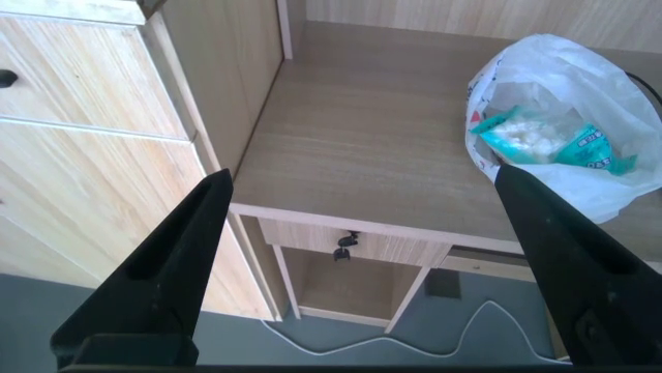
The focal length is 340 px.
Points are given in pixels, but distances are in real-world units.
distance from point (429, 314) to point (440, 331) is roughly 55mm
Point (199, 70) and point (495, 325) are 1092mm apart.
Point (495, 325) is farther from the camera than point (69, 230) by 411mm.
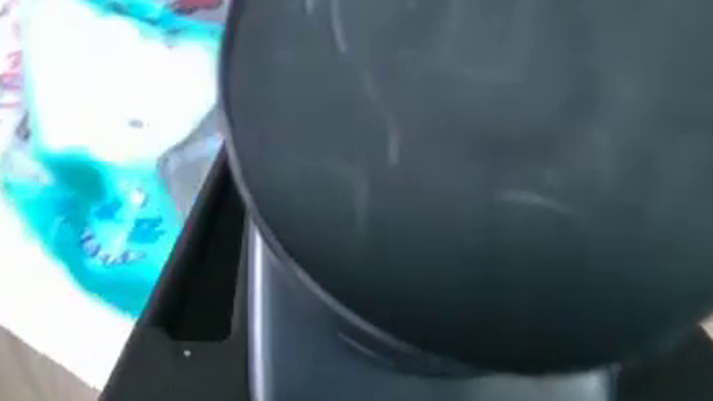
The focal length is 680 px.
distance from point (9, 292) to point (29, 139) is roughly 90mm
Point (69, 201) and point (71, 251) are 28mm apart.
